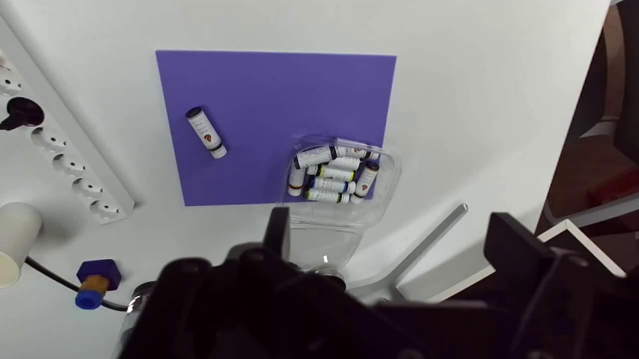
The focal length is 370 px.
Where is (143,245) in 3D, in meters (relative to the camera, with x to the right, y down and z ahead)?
(-0.319, 0.114, 0.654)

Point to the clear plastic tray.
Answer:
[382, 191]

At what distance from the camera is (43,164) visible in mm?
533

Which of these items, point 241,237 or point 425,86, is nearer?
point 425,86

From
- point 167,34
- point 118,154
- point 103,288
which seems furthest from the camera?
point 103,288

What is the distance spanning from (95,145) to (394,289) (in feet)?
2.154

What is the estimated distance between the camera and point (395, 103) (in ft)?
1.857

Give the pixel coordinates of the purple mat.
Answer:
[279,94]

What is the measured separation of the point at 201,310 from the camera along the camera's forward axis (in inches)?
3.81

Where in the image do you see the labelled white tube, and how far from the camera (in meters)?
(206,130), 0.520 meters

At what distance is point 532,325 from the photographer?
0.079m

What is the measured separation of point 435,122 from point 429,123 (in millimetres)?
10

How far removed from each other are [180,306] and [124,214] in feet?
1.787

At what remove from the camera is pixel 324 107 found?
551 millimetres

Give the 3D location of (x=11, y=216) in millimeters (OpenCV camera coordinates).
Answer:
(-449, 50, 529)

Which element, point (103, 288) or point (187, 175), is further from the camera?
point (103, 288)

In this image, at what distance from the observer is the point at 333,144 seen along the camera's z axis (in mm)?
566

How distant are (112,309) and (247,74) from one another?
1.873ft

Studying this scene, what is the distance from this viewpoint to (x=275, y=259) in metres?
0.114

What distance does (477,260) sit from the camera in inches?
33.19
